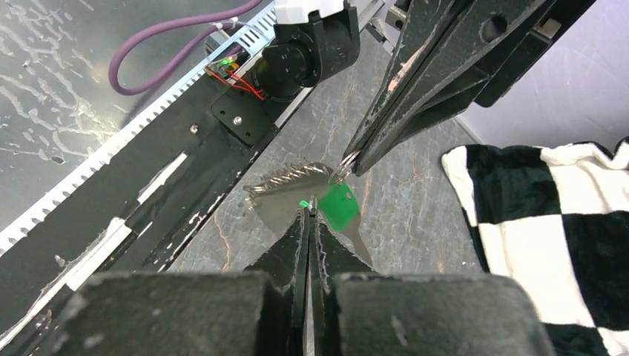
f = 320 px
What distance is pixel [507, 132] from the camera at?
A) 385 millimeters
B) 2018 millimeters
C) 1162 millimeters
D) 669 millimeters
D
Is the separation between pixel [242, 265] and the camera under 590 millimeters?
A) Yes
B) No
A
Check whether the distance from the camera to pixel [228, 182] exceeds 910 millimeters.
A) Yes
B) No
B
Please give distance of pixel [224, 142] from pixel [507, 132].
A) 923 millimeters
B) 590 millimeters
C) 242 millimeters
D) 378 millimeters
B
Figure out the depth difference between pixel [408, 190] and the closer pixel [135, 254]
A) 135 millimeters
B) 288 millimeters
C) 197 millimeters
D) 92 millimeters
C
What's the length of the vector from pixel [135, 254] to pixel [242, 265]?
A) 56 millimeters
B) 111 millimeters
B
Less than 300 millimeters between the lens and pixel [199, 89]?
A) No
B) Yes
A
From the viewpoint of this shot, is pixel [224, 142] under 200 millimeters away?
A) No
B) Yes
A
